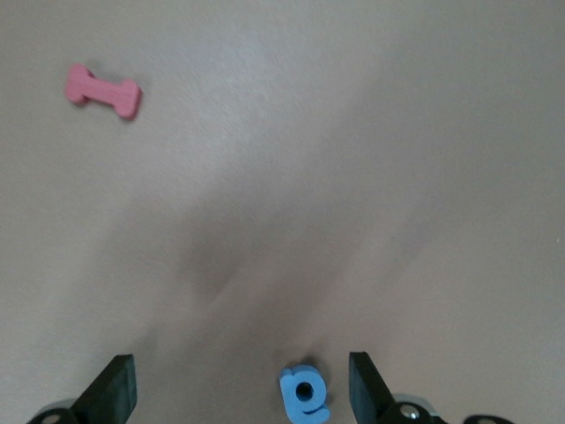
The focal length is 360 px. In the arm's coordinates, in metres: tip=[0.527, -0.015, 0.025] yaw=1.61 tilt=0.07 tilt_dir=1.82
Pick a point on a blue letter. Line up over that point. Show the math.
Blue letter: pixel (305, 398)
Going straight down, the gripper lands at: (242, 332)
Offset right in the picture ~ 0.033 m
Offset up in the picture ~ -0.035 m
Picture right, in the arm's axes = (cos(yaw), sin(yaw)) = (cos(1.61), sin(1.61)) = (-0.039, 0.999)
Picture up, in the arm's axes = (-sin(yaw), cos(yaw)) = (-0.999, -0.039)
Move = offset right * picture right + offset up * picture up = 0.033 * (-0.039, 0.999) + (-0.035) * (-0.999, -0.039) = (0.034, 0.034) m
Target = tip + move = (0.527, -0.015) + (0.034, 0.034) = (0.561, 0.019) m
Distance to move = sqrt(0.034**2 + 0.034**2) = 0.048 m
Already lined up (within 0.02 m)? 0.048 >= 0.02, so no
